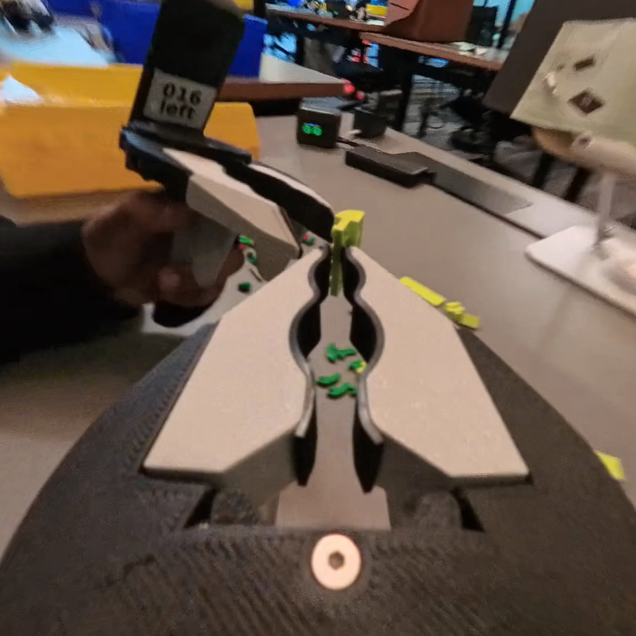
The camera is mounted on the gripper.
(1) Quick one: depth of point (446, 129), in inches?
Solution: Roughly 136.7 in.
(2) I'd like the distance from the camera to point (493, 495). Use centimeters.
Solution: About 6.2 cm from the camera.
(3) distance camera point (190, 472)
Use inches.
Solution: About 2.7 in from the camera.
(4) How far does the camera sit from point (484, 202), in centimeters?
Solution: Its depth is about 57.9 cm.
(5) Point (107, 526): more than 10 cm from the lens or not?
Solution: No.
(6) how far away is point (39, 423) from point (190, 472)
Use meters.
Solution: ~0.232 m
